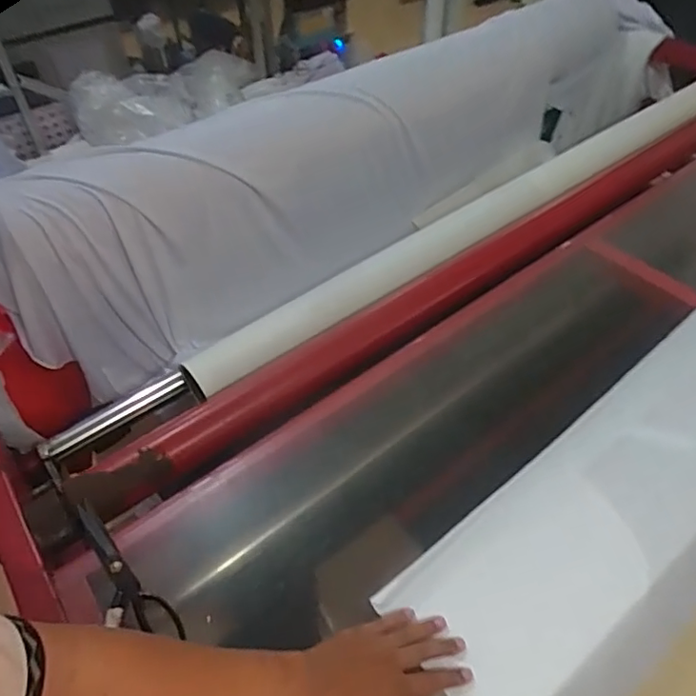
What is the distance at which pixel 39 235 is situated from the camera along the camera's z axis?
106.0 cm

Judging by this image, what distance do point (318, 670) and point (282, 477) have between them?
317 mm

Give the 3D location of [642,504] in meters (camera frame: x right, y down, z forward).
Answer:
(0.365, 0.193, 0.712)

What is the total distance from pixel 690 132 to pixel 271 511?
55.68 inches

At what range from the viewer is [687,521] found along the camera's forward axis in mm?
704

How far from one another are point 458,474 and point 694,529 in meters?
0.500

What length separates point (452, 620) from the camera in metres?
0.625

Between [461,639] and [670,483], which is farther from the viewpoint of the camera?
[670,483]

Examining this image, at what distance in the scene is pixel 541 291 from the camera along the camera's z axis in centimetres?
97.9

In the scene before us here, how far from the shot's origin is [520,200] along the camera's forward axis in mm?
1298

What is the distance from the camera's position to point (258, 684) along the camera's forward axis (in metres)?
0.483

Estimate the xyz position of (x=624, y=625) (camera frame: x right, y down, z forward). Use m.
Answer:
(0.298, 0.298, 0.623)

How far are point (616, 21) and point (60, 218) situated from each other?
1.818m

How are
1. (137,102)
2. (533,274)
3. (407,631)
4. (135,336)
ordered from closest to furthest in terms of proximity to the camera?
(407,631) < (533,274) < (135,336) < (137,102)

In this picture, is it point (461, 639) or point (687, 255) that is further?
point (687, 255)

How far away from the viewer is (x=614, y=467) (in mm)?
739

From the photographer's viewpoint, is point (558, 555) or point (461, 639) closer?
point (461, 639)

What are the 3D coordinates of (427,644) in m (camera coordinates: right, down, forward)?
(0.083, 0.309, 0.600)

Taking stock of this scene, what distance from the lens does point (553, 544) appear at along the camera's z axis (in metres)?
0.675

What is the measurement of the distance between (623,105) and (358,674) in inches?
84.32

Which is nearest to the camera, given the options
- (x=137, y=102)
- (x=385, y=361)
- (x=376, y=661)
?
(x=376, y=661)

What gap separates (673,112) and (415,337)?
119.1cm

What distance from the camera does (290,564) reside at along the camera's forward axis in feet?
3.450
